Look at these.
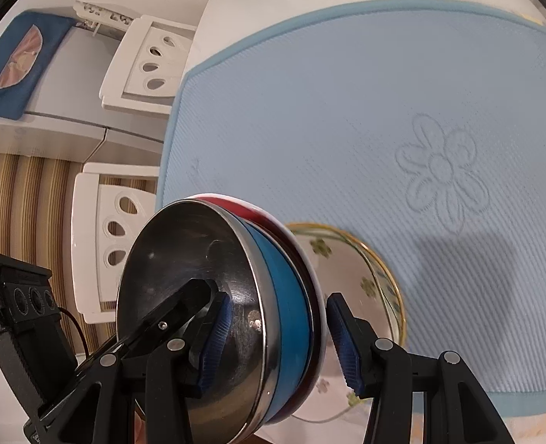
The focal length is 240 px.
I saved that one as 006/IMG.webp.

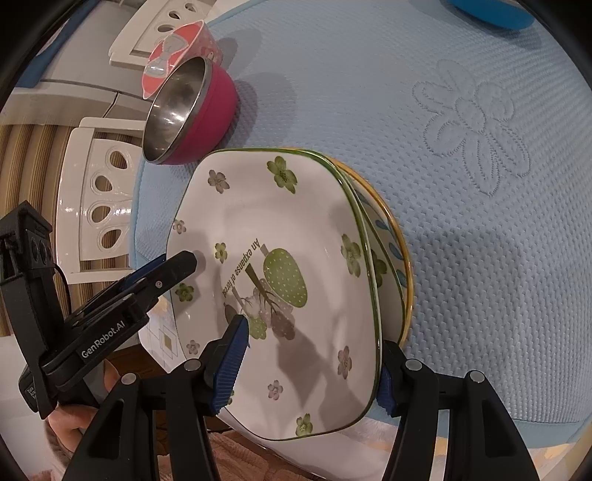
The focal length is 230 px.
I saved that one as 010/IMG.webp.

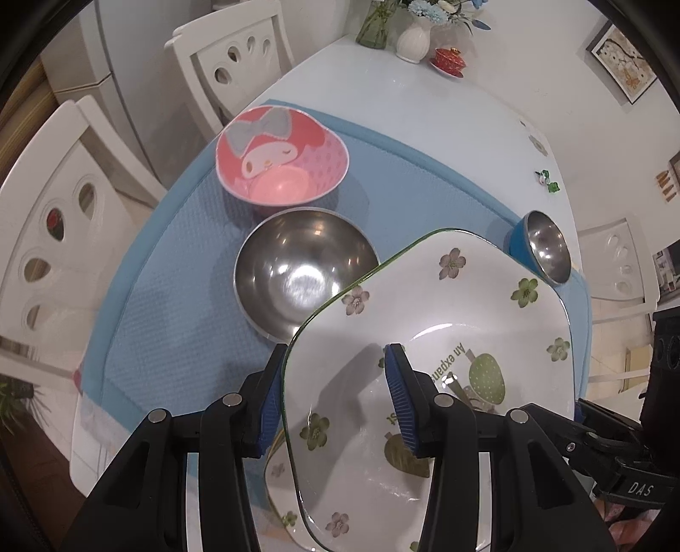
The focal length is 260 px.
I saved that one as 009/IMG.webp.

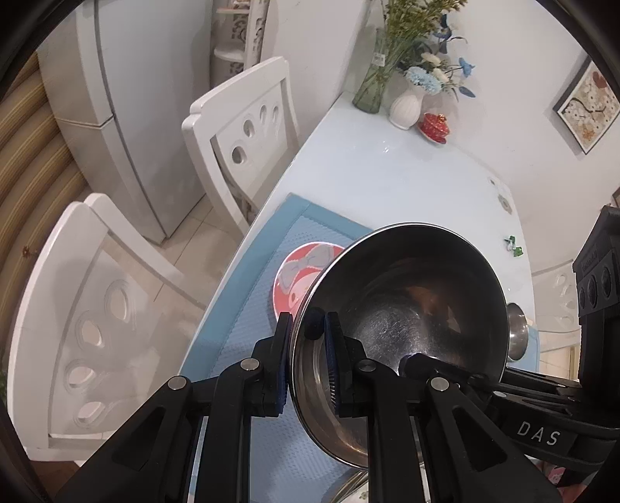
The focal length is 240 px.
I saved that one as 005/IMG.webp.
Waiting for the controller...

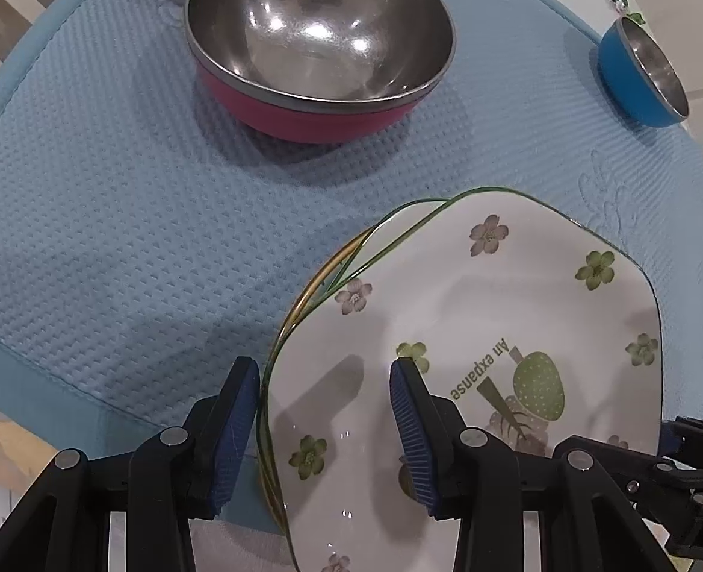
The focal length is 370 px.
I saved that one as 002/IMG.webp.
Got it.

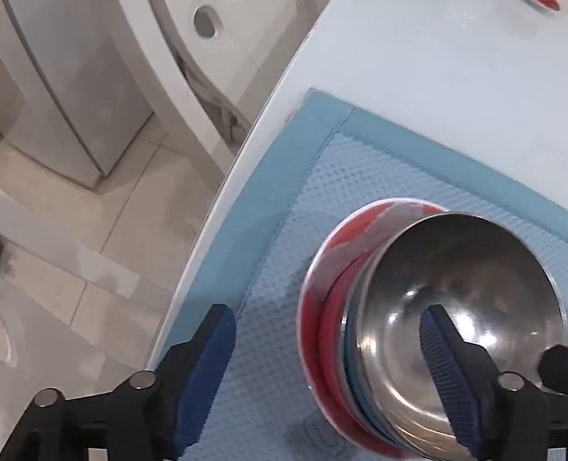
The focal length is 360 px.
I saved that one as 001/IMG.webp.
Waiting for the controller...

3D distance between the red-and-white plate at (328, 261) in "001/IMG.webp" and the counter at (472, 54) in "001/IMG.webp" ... 0.319 metres.
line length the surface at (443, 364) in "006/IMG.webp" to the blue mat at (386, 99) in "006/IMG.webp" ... 0.197 metres.
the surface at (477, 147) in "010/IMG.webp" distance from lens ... 0.074 metres.
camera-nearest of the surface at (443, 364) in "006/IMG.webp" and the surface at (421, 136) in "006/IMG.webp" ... The surface at (443, 364) in "006/IMG.webp".
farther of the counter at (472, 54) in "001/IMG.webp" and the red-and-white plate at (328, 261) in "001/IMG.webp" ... The counter.
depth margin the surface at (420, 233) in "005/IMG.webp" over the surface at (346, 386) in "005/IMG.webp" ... 0.049 metres.
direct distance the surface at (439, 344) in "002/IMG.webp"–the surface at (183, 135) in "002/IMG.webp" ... 0.143 metres.
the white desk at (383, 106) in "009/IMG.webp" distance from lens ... 0.353 metres.
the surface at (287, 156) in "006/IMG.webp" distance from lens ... 0.230 metres.
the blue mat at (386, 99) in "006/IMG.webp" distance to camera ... 0.172 metres.
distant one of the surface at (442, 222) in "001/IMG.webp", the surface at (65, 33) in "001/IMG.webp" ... The surface at (65, 33) in "001/IMG.webp".
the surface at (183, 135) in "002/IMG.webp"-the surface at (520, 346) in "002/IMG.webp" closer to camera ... The surface at (183, 135) in "002/IMG.webp".
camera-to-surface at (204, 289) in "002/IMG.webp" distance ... 0.137 metres.
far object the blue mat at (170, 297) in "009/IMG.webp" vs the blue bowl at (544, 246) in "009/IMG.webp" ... The blue bowl.
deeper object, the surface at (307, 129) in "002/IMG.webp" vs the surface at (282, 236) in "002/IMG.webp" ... The surface at (282, 236) in "002/IMG.webp".
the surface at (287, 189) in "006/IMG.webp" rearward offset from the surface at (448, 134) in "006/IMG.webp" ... 0.086 metres.
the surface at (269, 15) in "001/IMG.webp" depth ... 0.336 metres.
